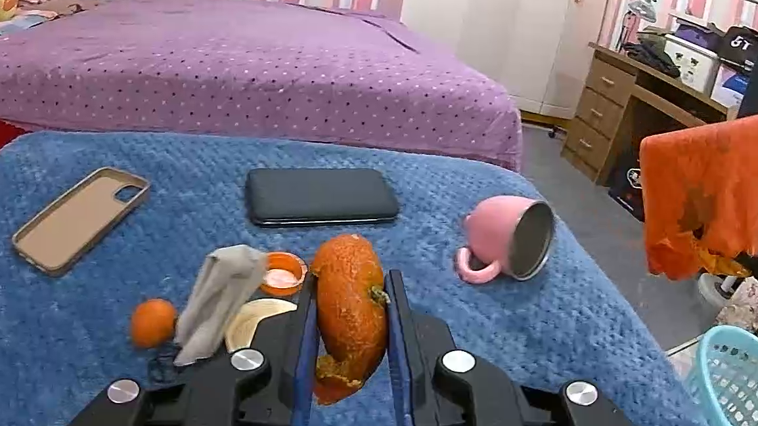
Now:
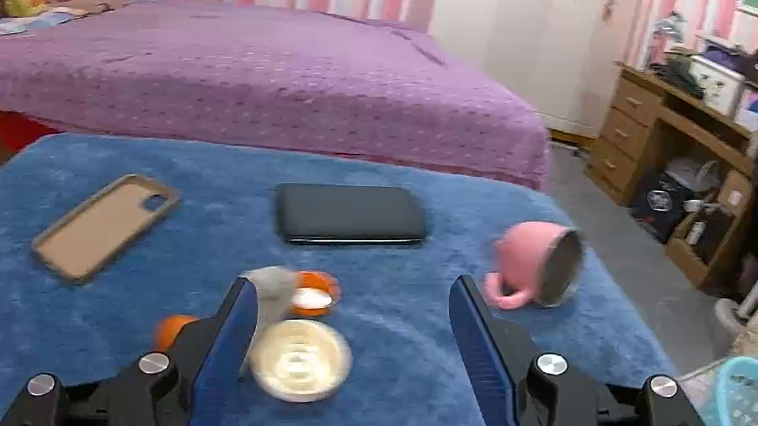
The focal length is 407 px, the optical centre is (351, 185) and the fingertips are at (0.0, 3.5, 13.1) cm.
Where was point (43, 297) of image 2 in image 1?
[23, 291]
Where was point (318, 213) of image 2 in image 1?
[289, 196]
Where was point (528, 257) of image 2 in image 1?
[497, 231]
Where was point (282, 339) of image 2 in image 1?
[252, 318]
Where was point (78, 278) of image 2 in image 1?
[56, 270]
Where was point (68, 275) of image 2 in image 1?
[46, 268]
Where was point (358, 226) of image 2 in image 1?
[329, 207]
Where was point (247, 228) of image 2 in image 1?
[220, 213]
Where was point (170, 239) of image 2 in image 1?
[144, 228]
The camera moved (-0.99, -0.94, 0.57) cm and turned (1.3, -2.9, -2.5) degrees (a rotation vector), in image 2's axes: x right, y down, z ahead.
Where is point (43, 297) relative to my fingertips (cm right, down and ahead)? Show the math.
Same point in image 1: (23, 291)
Lens distortion: too large to triangulate
Depth by eye ≈ 23.9 cm
Right of the camera ≈ -23.9 cm
Down from the camera ≈ 8.7 cm
From the fingertips = (right, down, depth) − fingertips = (-23.9, 8.7, 23.9) − (0.0, 3.5, 13.1) = (-23.9, 5.2, 10.8) cm
If I closed now, would that point be between the fingertips? no
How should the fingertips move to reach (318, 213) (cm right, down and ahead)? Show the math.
Same point in image 1: (289, 196)
Lens distortion: small
Corrected for the turn = (289, 196) rotated by (-1.3, 2.9, 2.5) degrees = (309, 203)
Parallax in y = 203 − 213 = -10 px
Pixels from centre = 203 − 185 = 18 px
Depth = (focal length × move down − pixels from centre × move ahead) ÷ parallax = (407 × (-0.94) − 18 × 0.57) ÷ (-10) = (-382.58 − 10.26) ÷ (-10) = -392.84 ÷ (-10) = 39.3 cm
Right of the camera = (x − centre x) × depth ÷ focal length = (318 − 351) × 39.3 ÷ 407 = -3.2 cm
Down from the camera = (y − centre y) × depth ÷ focal length = (213 − 185) × 39.3 ÷ 407 = 2.7 cm
From the fingertips = (right, down, depth) − fingertips = (-3.2, 2.7, 39.3) − (0.0, 3.5, 13.1) = (-3.2, -0.8, 26.2) cm
If I closed now, would that point be between the fingertips? no
